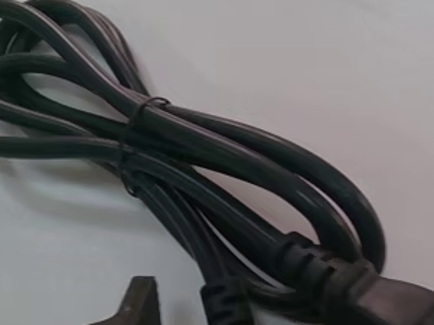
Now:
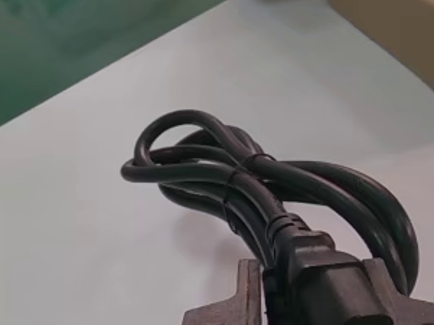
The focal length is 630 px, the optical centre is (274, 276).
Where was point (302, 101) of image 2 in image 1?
out of view
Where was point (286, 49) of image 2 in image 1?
out of view
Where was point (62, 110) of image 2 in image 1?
out of view
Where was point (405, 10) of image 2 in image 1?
out of view
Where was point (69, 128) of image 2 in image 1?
out of view
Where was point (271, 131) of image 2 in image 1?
out of view
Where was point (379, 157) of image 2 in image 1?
out of view
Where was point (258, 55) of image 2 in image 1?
out of view
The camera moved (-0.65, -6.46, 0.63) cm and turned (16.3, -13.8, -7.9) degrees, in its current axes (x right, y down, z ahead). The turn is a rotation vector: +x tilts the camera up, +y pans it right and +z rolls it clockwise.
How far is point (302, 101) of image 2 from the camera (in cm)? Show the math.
Match in image 1: out of view, so can't triangulate
Estimated depth ≈ 35.0 cm
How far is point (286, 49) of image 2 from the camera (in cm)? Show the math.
Match in image 1: out of view, so can't triangulate
Estimated depth ≈ 38.8 cm
